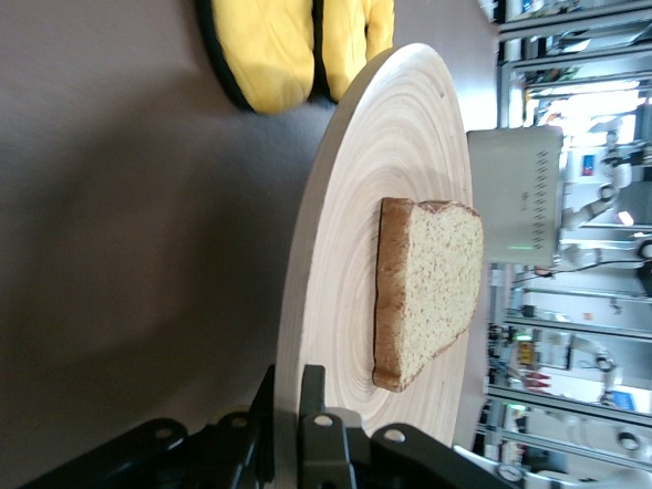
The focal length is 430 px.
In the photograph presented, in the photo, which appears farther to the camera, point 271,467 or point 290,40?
point 290,40

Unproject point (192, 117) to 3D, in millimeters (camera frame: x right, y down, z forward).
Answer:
(-64, -60, 203)

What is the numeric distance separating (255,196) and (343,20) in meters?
0.127

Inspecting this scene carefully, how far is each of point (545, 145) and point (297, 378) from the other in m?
0.746

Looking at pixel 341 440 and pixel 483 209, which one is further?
pixel 483 209

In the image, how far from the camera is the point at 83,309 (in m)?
0.158

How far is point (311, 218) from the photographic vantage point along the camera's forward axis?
13.3cm

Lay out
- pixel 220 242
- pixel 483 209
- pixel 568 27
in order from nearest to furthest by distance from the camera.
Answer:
pixel 220 242 → pixel 483 209 → pixel 568 27

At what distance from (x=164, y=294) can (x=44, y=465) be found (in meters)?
0.075

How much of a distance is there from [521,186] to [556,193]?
5.6cm

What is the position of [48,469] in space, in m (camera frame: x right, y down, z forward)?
(-0.098, 0.079, 0.148)

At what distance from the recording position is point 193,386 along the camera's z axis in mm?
211

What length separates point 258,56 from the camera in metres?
0.218

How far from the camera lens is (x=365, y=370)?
0.803ft

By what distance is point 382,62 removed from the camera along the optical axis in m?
0.176

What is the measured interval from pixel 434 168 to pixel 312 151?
8.7cm

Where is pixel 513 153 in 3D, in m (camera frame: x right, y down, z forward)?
(0.330, -0.161, 0.758)

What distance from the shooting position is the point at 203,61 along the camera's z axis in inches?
8.16

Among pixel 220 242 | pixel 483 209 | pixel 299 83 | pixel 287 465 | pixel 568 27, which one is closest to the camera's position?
pixel 287 465

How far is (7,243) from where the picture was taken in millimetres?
134

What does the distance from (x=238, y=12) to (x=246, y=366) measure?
0.189 metres

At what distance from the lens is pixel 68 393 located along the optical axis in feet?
0.505

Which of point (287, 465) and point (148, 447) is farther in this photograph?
point (287, 465)
